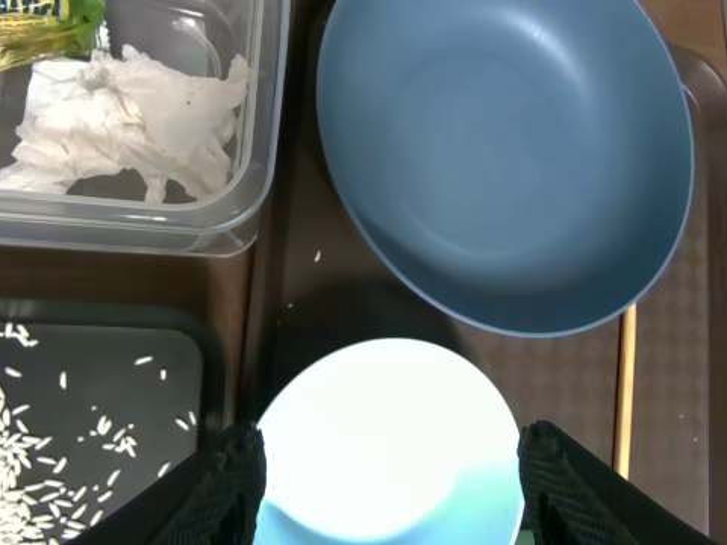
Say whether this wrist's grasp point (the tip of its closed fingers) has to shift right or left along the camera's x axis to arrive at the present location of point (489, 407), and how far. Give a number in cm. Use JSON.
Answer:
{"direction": "right", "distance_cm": 5.1}

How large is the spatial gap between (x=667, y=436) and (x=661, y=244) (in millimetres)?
128

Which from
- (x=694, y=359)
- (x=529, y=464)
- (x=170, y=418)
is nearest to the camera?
(x=529, y=464)

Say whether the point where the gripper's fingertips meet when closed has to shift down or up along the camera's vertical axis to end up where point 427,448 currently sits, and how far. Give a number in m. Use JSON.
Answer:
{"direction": "down", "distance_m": 0.053}

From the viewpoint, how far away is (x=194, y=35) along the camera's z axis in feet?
0.759

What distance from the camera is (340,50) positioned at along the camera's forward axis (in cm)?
22.7

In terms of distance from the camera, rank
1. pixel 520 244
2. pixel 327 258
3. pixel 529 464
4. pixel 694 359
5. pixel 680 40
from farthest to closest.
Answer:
pixel 680 40, pixel 694 359, pixel 520 244, pixel 327 258, pixel 529 464

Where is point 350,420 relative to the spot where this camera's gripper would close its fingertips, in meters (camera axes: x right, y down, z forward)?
(-0.010, 0.036, 0.137)

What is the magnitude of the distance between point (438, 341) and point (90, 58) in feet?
0.652

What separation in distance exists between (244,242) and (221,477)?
0.529 feet

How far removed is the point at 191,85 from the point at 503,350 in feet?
0.634

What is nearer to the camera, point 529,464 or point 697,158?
point 529,464

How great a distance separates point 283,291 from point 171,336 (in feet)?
0.171

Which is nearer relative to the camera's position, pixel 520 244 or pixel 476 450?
pixel 476 450

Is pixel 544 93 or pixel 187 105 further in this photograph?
pixel 544 93

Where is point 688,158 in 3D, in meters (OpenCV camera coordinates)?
(0.170, -0.060, 0.247)

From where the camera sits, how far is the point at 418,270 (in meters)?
0.242

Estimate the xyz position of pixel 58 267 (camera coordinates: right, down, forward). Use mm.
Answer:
(-126, -2, 209)

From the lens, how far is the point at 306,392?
19.8cm

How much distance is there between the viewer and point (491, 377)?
25.8 centimetres

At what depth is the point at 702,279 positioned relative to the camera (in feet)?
0.999

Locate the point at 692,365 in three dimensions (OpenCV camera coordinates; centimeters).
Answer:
(20.7, 5.9, 29.6)

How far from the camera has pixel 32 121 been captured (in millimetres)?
193

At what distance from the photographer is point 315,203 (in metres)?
0.242

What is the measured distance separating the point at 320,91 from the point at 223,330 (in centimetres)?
11.2

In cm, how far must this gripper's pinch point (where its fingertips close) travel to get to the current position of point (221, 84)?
13.5

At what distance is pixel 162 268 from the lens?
0.723ft
